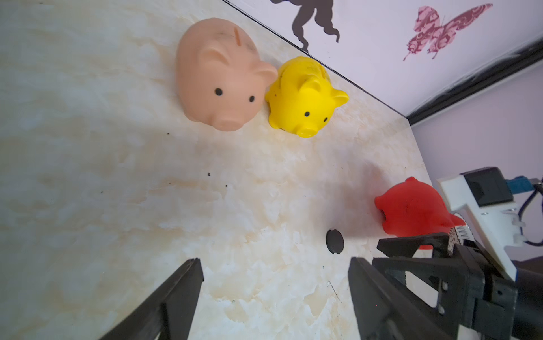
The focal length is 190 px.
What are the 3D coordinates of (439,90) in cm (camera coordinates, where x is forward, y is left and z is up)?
(68.6, -60.2, 24.7)

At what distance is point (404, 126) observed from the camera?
68.2 cm

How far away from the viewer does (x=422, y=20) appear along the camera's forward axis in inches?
19.11

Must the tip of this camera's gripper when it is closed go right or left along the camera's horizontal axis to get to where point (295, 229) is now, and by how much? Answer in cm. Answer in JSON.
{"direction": "right", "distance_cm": 3.2}

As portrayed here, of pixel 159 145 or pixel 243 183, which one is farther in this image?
pixel 243 183

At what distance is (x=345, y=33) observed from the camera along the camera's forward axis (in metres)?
0.500

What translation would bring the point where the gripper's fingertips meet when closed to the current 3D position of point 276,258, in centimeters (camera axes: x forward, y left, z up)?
(15.2, -0.4, -6.6)

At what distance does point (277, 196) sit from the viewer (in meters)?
0.282

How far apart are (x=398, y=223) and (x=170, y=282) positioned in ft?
1.330

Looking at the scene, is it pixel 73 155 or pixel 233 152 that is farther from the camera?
pixel 233 152

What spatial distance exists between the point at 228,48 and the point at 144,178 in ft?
0.499

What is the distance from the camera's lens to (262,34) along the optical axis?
0.409 m

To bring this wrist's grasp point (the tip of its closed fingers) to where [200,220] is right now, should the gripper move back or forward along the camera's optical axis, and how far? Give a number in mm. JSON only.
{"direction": "forward", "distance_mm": 120}

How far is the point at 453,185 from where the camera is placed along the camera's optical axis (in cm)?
19.3

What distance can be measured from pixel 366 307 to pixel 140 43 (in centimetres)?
34.5

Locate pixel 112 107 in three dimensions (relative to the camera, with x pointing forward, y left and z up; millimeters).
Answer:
(208, 177, 57)

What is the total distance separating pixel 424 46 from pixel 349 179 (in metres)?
0.466

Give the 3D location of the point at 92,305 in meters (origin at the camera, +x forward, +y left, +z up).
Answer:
(0.152, 0.145, -0.106)

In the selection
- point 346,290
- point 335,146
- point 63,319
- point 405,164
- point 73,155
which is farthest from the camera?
point 405,164

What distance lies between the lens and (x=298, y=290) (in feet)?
0.813

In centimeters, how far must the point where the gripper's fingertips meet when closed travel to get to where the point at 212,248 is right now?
14.0

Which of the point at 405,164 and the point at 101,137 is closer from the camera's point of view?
the point at 101,137

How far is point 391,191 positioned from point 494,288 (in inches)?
9.73

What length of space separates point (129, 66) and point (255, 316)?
31.4cm

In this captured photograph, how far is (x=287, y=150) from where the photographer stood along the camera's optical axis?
32.8cm

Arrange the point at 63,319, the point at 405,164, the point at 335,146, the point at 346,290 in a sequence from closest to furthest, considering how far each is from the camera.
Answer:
the point at 63,319 < the point at 346,290 < the point at 335,146 < the point at 405,164

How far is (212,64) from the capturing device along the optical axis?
0.585 ft
